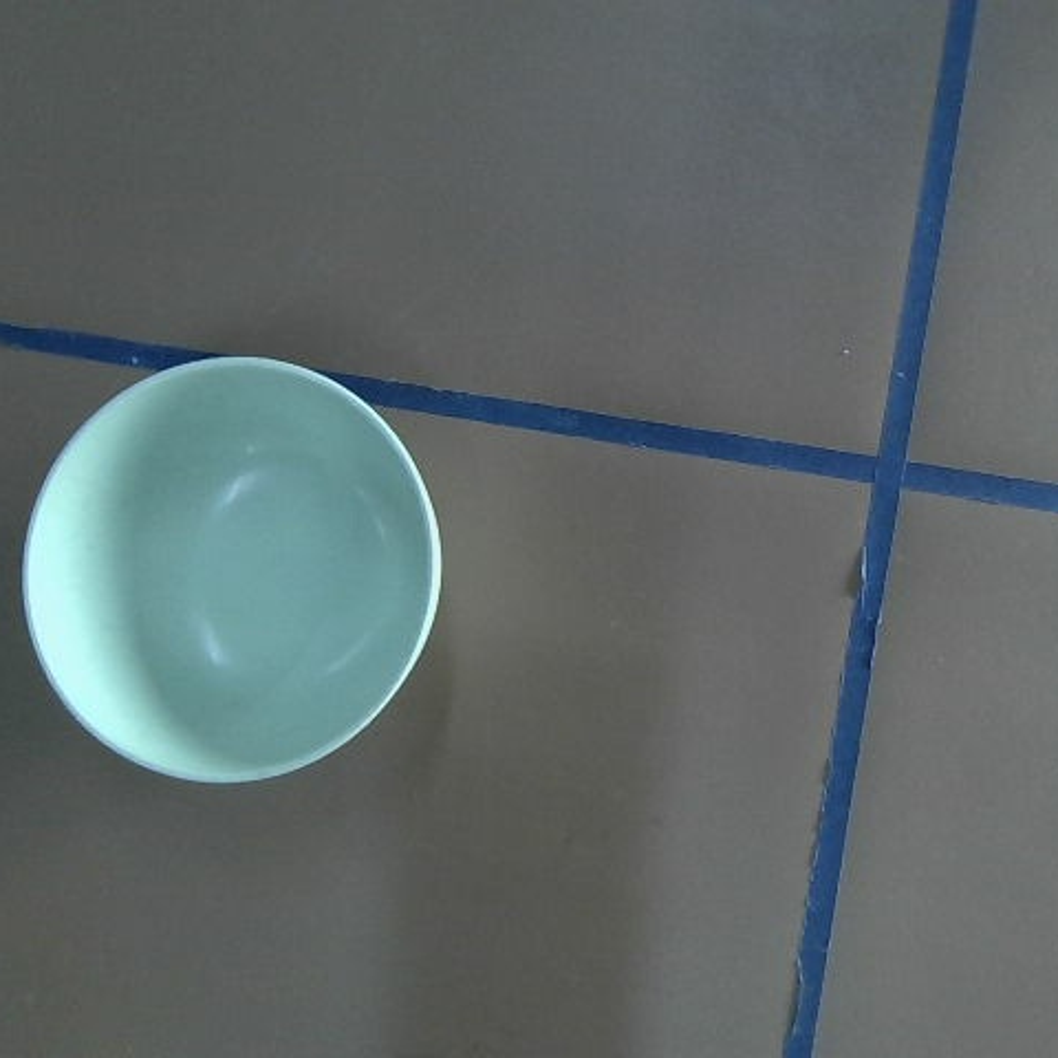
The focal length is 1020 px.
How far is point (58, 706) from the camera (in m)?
0.385
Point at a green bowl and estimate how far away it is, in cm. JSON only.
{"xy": [234, 567], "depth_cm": 37.6}
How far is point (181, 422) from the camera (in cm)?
34.9
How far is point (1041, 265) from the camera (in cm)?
37.4
